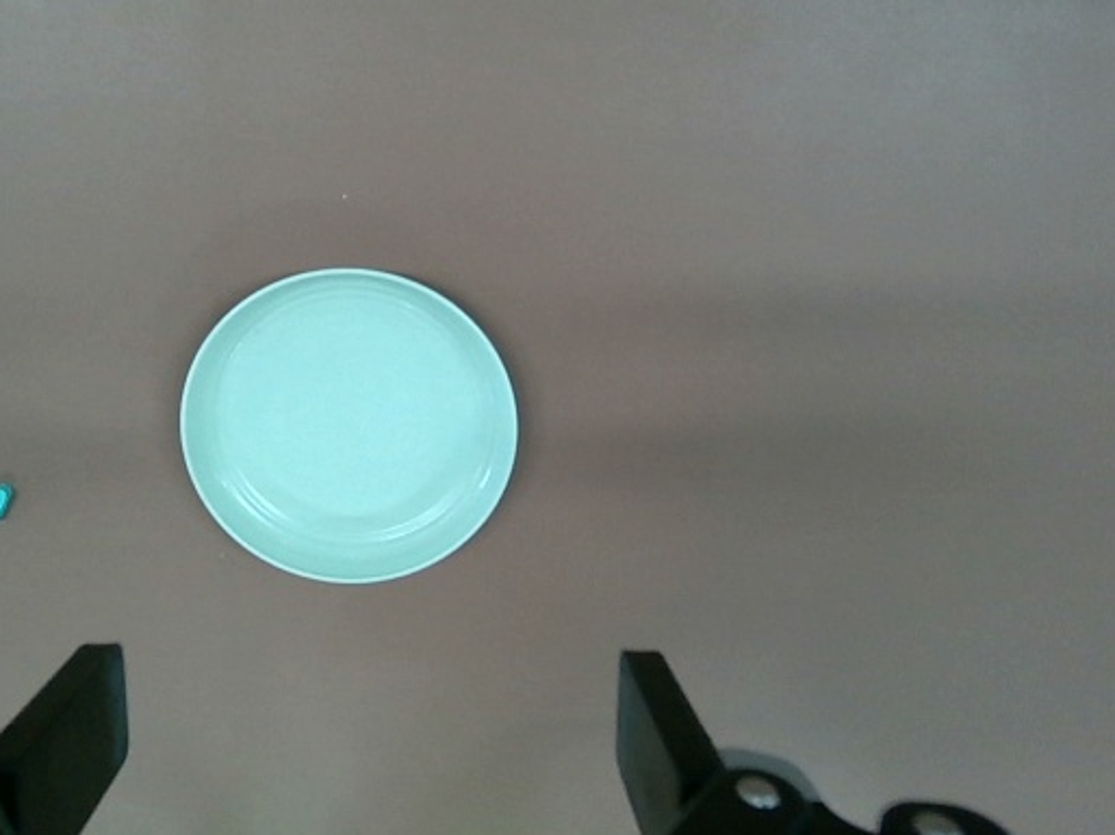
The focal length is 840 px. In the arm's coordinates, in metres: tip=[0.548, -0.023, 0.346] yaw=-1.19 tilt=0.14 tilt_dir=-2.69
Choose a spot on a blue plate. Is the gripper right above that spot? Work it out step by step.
Blue plate: pixel (350, 408)
Where the gripper would land: (403, 318)
Offset right in the picture ≈ -0.033 m
Offset up in the picture ≈ -0.057 m
Picture right, in the arm's axes = (cos(yaw), sin(yaw)) = (cos(-1.19), sin(-1.19)) = (0.372, -0.928)
Picture up, in the arm's axes = (-sin(yaw), cos(yaw)) = (0.928, 0.372)
Move = offset right · picture right + offset up · picture up = -0.033 · (0.372, -0.928) + (-0.057) · (0.928, 0.372) = (-0.065, 0.009) m
New position = tip + move = (0.548, -0.023) + (-0.065, 0.009) = (0.483, -0.014) m
Length of the move = √((-0.065)² + 0.009²) = 0.066 m
Lined up (within 0.02 m)? 0.066 ≥ 0.02, so no
